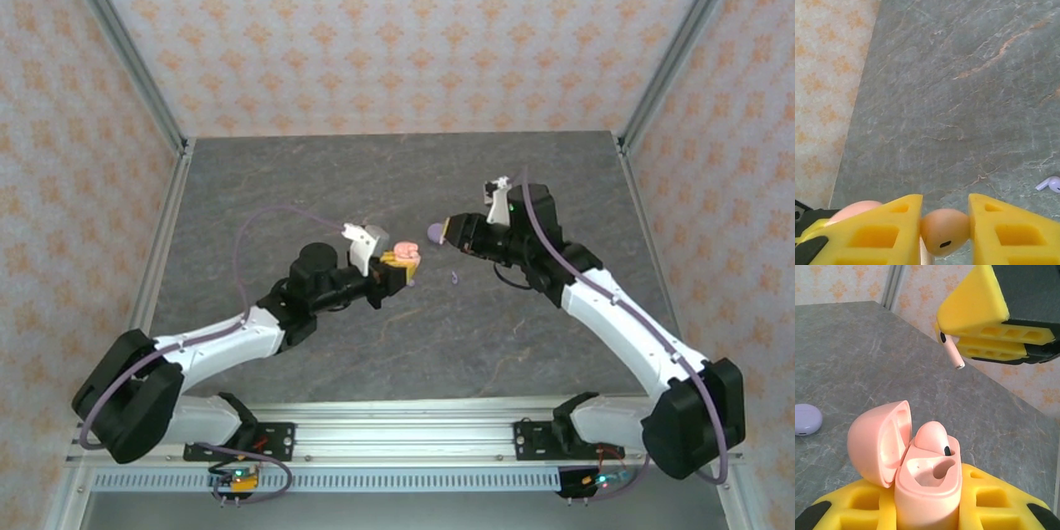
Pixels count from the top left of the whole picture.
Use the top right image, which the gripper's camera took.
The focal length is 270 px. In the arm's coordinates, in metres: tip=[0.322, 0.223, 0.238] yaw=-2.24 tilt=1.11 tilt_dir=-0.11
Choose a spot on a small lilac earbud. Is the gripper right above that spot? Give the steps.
Small lilac earbud: pixel (1051, 183)
Going straight down, the gripper lands at: (947, 206)
Error right in the image ≈ -0.065 m, ignoring height (the point only appears right of the landing spot because of the viewpoint)
Error up in the image ≈ 0.031 m
Image right, in the arm's axes = (cos(yaw), sin(yaw)) = (cos(-2.24), sin(-2.24)) = (-0.620, -0.784)
Image up, in the arm's axes = (-sin(yaw), cos(yaw)) = (0.784, -0.620)
Move = error right × image right + error up × image up = -0.065 × (-0.620, -0.784) + 0.031 × (0.784, -0.620) = (0.065, 0.032) m
Target = tip + move = (0.322, 0.223) + (0.065, 0.032) = (0.387, 0.255) m
Length of the move = √(0.065² + 0.032²) = 0.072 m
Lined up (within 0.02 m)? 0.072 ≥ 0.02, so no
